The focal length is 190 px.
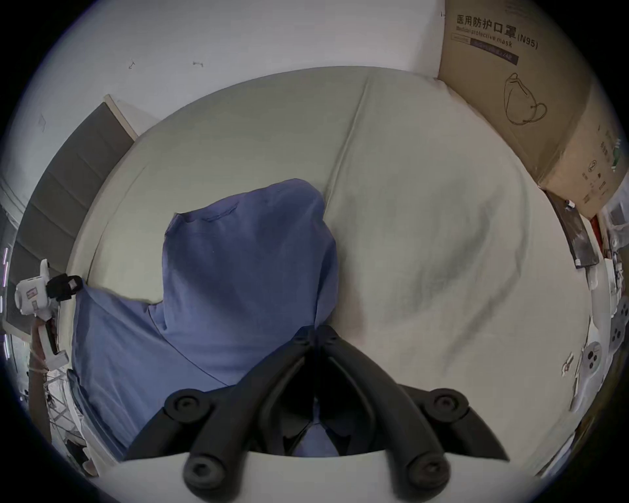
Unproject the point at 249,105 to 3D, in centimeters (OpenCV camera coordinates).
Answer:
(-14.7, -32.9, 31.9)

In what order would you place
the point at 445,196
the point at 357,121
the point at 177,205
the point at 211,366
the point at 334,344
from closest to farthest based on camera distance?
the point at 334,344 < the point at 211,366 < the point at 445,196 < the point at 177,205 < the point at 357,121

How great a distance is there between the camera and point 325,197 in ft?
0.562

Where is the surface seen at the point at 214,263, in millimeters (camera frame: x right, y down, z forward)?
(-88, 10, 149)

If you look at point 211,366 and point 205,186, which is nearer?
point 211,366

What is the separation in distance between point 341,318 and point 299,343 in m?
0.049

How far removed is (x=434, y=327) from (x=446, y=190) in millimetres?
141

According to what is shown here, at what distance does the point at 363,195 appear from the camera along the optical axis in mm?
167

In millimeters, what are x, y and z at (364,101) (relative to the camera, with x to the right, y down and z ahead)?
(92, -275, 261)

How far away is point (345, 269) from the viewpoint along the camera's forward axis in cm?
14.1

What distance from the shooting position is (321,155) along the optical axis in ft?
0.654

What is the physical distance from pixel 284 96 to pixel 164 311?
0.448m

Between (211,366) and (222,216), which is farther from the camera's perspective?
(222,216)

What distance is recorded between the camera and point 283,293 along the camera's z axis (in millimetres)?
134

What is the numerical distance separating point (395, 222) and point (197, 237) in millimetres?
186

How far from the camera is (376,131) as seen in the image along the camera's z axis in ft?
0.698

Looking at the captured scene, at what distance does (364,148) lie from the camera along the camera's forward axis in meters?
0.198

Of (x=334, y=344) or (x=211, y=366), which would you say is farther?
(x=211, y=366)

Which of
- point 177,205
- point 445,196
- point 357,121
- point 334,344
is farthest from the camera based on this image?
point 357,121

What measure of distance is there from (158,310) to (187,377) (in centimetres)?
7.7

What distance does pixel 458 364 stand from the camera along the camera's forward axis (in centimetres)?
9.6

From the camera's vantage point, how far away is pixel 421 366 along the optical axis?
0.337ft

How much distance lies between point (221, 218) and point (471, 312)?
23.9 centimetres
